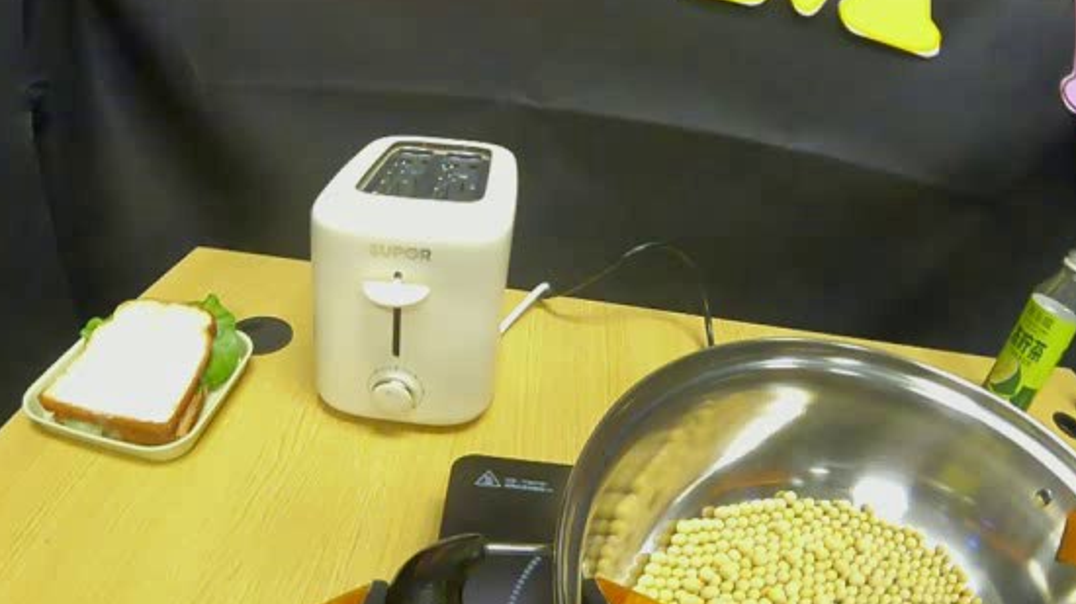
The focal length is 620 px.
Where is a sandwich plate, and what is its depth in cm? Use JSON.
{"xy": [139, 374], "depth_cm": 34.5}
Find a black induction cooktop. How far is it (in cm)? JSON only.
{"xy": [495, 495], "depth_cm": 30.5}
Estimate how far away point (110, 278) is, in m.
0.646
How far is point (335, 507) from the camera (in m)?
0.333
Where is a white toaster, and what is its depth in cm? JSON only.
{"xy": [409, 276], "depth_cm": 34.2}
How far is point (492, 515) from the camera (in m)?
0.291
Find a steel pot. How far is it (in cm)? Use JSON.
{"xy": [922, 432], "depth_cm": 23.5}
